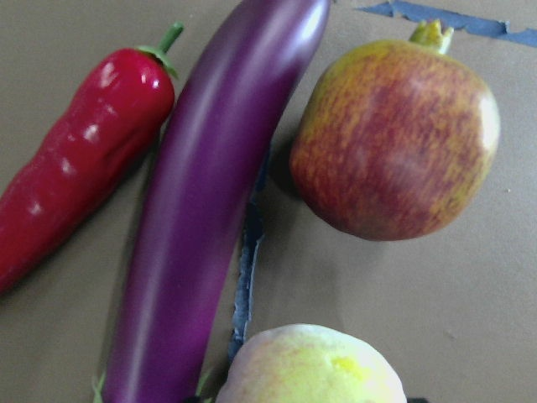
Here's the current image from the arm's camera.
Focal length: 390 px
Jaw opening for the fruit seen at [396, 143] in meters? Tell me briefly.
Just about 0.07 meters.

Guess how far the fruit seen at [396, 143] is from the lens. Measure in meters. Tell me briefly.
Its depth is about 0.12 meters.

